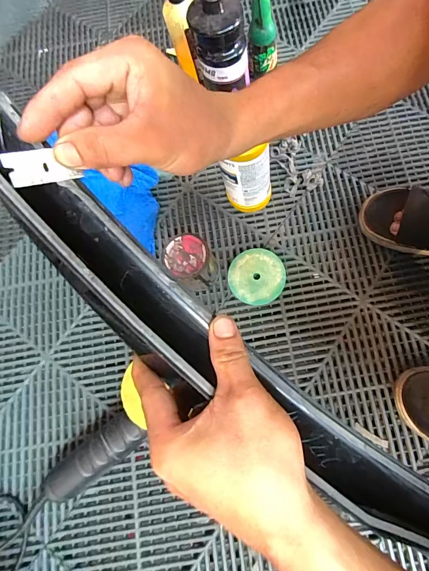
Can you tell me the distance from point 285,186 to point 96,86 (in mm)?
486

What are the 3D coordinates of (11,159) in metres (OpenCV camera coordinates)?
(-0.116, -0.078, 0.221)

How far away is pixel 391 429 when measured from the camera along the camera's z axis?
0.531m

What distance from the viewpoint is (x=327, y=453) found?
0.266 m

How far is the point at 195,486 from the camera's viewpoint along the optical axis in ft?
0.662

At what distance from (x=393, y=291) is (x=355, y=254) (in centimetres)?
9.2

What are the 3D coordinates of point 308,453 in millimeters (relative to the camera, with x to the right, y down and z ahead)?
(79, 128, 272)

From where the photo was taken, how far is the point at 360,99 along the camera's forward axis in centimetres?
26.3

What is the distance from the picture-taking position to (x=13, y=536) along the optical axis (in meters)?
0.615

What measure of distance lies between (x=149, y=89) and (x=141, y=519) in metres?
0.608

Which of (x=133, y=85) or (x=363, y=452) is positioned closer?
(x=133, y=85)

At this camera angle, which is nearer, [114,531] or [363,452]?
[363,452]

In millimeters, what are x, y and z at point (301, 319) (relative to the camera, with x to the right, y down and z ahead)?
(163, 52, 590)

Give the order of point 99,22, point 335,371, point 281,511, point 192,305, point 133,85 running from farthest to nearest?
point 99,22, point 335,371, point 192,305, point 133,85, point 281,511

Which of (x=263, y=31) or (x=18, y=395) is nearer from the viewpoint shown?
(x=263, y=31)

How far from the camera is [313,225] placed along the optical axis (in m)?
0.619

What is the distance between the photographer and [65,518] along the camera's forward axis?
0.607 meters

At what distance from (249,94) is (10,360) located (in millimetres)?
632

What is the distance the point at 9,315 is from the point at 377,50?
0.705m

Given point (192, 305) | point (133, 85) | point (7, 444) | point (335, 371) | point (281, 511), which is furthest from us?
point (7, 444)

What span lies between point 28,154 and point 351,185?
56.5cm

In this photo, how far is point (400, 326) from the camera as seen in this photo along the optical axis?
21.69 inches

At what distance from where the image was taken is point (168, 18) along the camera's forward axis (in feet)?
1.887
